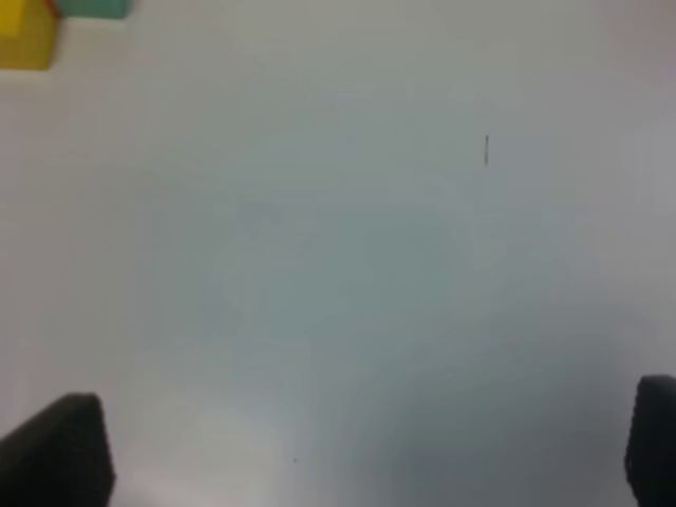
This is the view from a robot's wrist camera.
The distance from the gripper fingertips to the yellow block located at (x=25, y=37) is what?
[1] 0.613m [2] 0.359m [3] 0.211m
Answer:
2
